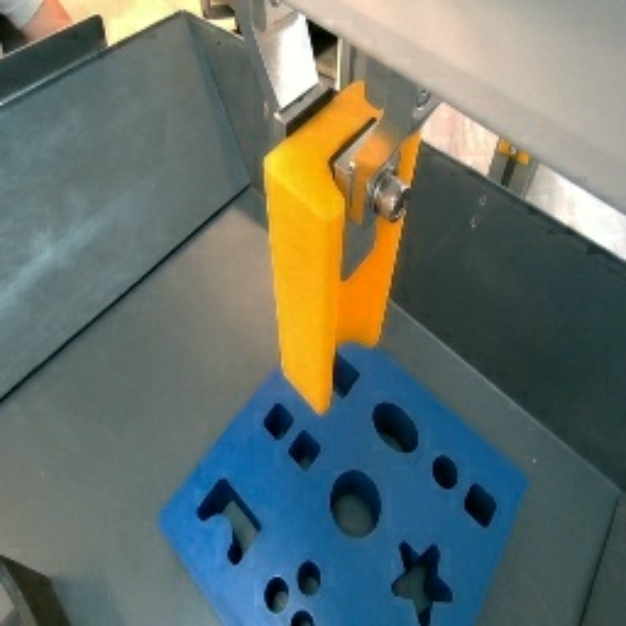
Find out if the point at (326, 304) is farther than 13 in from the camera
No

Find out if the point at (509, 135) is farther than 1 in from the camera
Yes

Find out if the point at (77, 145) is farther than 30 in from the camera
No

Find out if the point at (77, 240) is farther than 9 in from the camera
Yes

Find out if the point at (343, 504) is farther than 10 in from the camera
Yes

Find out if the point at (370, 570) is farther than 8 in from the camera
Yes

